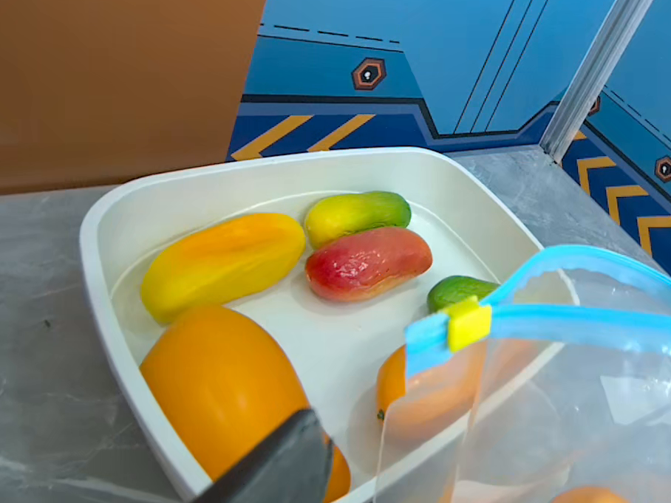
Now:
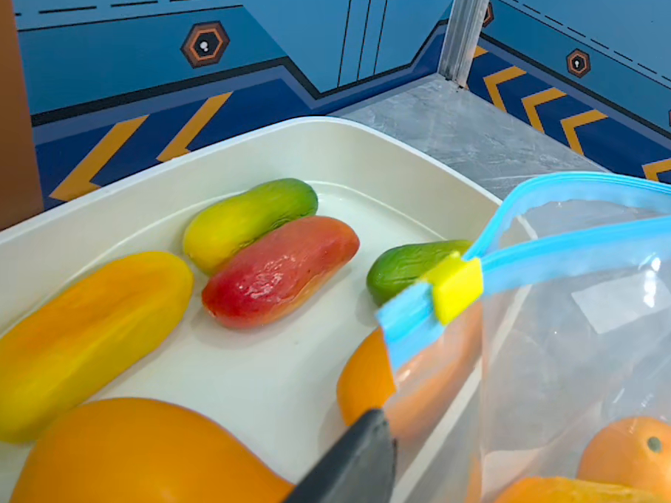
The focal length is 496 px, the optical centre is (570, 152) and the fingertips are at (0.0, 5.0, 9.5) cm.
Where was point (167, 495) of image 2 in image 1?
[241, 399]
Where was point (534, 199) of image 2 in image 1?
[550, 263]
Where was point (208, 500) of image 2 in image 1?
[264, 416]
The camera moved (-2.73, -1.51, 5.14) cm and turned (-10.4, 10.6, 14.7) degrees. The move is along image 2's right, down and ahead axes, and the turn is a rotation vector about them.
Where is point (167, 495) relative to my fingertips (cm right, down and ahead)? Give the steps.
Same point in image 1: (241, 399)
Lens distortion: small
Corrected for the turn = (241, 399) rotated by (10.4, -10.6, -14.7) degrees = (200, 408)
Parallax in y = 408 - 495 = -87 px
Pixels from centre = 408 - 152 = 256 px
Depth = (focal length * move down - pixels from centre * move ahead) / parallax = (496 * (-1.51) - 256 * 5.14) / (-87) = (-748.96 - 1315.84) / (-87) = -2064.8 / (-87) = 23.7 cm
Right of the camera: about -19.3 cm
Down from the camera: about 15.4 cm
Offset = (right, down, depth) - fingertips = (-19.3, 15.4, 23.7) - (0.0, 5.0, 9.5) = (-19.3, 10.4, 14.2) cm
Between the fingers? no
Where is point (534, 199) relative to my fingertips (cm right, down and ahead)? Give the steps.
Same point in image 1: (550, 263)
Lens distortion: small
Corrected for the turn = (550, 263) rotated by (10.4, -10.6, -14.7) degrees = (476, 186)
Parallax in x = 476 - 534 = -58 px
Pixels from centre = 476 - 570 = -94 px
Depth = (focal length * move right - pixels from centre * move ahead) / parallax = (496 * (-2.73) - (-94) * 5.14) / (-58) = (-1354.08 - (-483.16)) / (-58) = -870.92 / (-58) = 15.0 cm
Right of the camera = (x - centre x) * depth / focal length = (534 - 570) * 15.0 / 496 = -1.1 cm
Down from the camera = (y - centre y) * depth / focal length = (199 - 152) * 15.0 / 496 = 1.4 cm
Offset = (right, down, depth) - fingertips = (-1.1, 1.4, 15.0) - (0.0, 5.0, 9.5) = (-1.1, -3.6, 5.5) cm
Between the fingers? no
